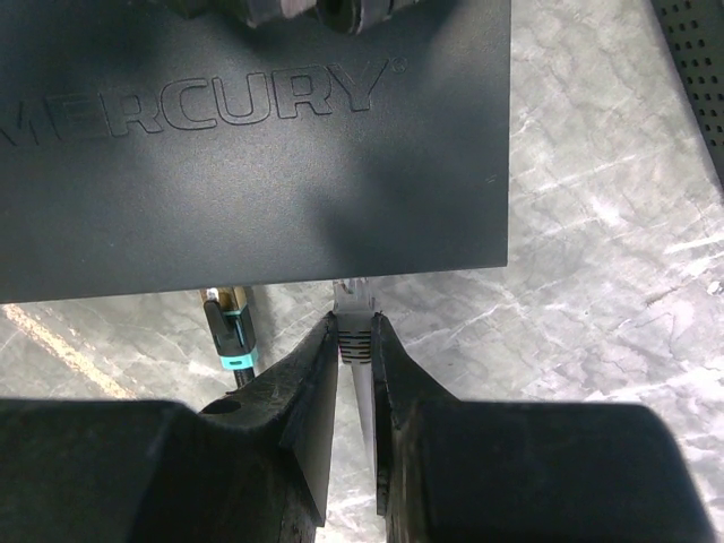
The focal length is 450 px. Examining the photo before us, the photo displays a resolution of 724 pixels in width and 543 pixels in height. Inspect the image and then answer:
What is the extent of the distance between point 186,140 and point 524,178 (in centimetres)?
9.8

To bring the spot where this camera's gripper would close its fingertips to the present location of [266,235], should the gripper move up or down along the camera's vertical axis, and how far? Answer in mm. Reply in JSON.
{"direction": "up", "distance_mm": 27}

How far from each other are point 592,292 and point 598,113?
58 mm

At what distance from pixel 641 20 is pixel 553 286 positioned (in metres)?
0.08

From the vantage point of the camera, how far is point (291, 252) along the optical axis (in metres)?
0.12

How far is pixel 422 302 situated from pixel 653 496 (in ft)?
0.41

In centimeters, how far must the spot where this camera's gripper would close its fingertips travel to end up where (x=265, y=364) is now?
4.3

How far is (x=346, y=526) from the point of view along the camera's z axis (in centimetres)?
19.9

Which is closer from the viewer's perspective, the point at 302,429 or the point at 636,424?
the point at 636,424

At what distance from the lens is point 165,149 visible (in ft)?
0.37

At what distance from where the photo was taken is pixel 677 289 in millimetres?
149

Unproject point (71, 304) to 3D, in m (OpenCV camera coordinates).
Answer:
(-0.110, 0.013, 0.162)

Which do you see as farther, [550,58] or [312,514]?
[550,58]

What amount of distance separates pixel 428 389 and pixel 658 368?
0.403 ft

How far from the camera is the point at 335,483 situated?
18.9 cm

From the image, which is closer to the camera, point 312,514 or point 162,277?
point 312,514

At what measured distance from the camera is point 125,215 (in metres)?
0.12

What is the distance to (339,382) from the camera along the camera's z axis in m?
0.17

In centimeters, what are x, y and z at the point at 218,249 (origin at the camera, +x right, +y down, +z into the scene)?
(-4.2, -0.5, 12.4)

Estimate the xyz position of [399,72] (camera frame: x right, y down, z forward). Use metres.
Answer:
(0.007, -0.046, 0.105)

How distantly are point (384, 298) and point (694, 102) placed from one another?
109mm

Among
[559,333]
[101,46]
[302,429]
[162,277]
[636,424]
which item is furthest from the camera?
[559,333]

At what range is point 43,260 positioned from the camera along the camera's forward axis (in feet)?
0.42

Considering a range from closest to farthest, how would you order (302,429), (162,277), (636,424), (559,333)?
1. (636,424)
2. (302,429)
3. (162,277)
4. (559,333)

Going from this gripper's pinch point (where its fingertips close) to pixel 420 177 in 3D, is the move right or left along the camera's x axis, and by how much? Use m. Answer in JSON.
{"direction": "right", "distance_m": 0.018}

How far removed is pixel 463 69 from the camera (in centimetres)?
10.4

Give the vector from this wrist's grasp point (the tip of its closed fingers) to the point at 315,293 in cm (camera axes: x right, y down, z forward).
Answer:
(-1.4, -1.0, 0.7)
